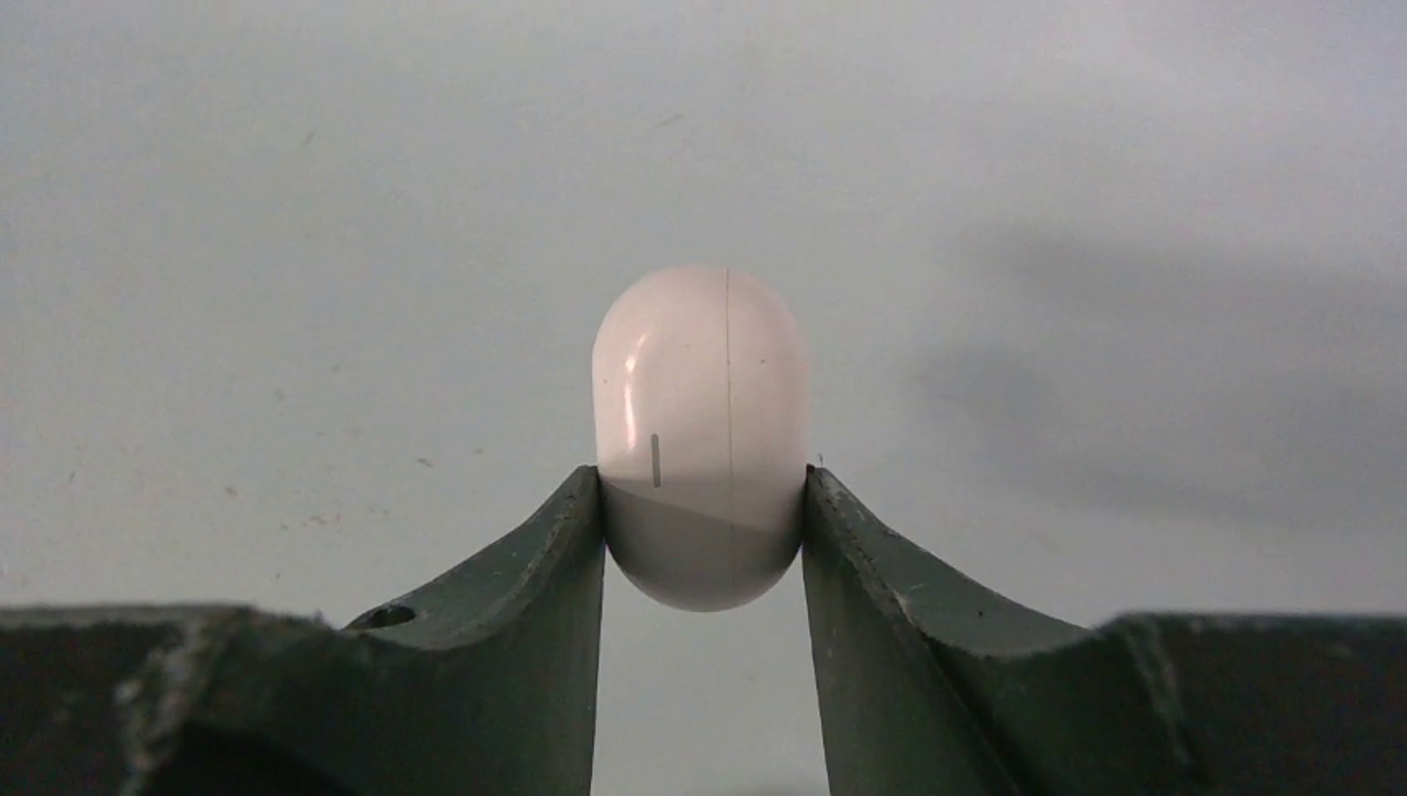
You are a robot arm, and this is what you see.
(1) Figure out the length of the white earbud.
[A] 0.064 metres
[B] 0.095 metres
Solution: A
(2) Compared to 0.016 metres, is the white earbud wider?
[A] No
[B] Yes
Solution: B
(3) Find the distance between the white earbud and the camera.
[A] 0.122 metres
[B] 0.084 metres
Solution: A
